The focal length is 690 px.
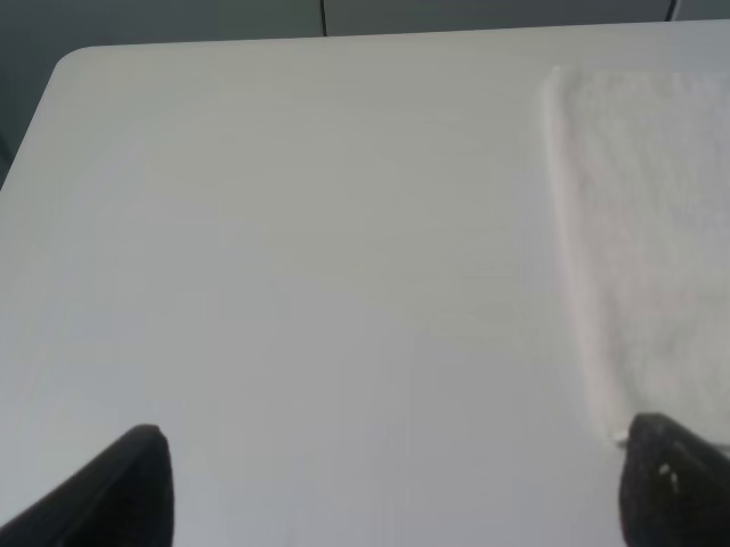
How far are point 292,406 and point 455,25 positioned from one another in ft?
1.589

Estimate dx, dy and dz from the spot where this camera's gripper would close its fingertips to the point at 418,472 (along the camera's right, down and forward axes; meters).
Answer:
(0.022, 0.078, 0.259)

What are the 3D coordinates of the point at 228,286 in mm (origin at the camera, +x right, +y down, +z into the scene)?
(-96, 6, 465)

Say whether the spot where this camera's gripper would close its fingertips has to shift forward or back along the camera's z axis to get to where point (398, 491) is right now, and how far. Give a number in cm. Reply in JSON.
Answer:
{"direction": "forward", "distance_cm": 25.3}

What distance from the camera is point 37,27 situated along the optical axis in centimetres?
72.8

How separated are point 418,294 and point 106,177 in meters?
0.259

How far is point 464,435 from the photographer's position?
1.300ft

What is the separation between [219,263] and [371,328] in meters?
0.118

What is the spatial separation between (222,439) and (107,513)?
0.312m

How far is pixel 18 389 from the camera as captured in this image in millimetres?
419

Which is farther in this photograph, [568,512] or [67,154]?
[67,154]

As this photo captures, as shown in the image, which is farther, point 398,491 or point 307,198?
point 307,198

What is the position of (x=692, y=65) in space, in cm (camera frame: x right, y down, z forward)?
(28.0, -18.5, 60.8)

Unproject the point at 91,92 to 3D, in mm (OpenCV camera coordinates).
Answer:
(-237, -157, 593)

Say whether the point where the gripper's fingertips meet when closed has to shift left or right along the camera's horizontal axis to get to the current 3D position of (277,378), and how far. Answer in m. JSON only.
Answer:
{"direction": "left", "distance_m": 0.060}

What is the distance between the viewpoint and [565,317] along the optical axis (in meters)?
0.446

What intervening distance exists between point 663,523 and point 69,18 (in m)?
0.774

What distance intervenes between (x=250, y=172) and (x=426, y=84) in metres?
0.176

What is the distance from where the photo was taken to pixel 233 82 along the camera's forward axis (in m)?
0.601

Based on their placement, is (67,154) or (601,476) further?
(67,154)

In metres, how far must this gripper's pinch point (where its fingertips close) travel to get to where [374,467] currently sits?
0.272

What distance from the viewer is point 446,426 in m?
0.400

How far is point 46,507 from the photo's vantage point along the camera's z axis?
9.2 centimetres

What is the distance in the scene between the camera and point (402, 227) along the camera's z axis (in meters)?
0.496

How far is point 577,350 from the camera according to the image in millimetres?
431
